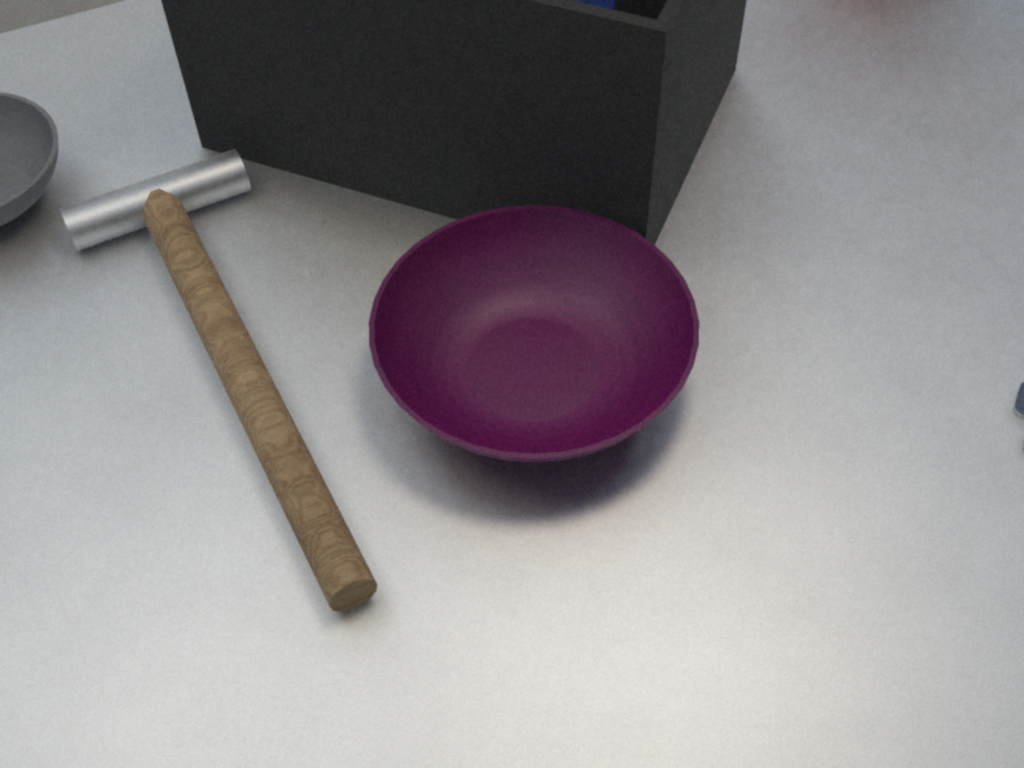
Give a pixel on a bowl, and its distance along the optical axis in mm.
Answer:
[533,332], 702 mm

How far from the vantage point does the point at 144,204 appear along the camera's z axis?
74.4 centimetres

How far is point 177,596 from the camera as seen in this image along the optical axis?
60.9 cm

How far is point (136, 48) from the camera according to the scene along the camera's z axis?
2.855 feet

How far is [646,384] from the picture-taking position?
0.664 m

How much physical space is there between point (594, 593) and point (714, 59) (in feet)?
1.124

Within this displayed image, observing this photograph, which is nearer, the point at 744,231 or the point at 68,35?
the point at 744,231

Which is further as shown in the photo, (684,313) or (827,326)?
(827,326)

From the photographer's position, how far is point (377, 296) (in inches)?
26.27

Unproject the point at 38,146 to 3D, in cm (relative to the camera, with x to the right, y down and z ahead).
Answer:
(-29.9, -15.0, 78.6)

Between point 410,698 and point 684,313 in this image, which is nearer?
point 410,698

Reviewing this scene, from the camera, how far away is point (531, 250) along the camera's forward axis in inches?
28.14

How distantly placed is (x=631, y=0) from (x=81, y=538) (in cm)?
48.9

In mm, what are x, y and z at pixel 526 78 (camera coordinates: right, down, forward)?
(8, -161, 656)

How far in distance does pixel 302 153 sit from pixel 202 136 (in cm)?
7.5

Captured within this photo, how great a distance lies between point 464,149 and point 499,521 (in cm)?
22.1

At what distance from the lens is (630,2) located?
82.9 centimetres

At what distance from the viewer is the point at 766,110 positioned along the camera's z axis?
0.821 m
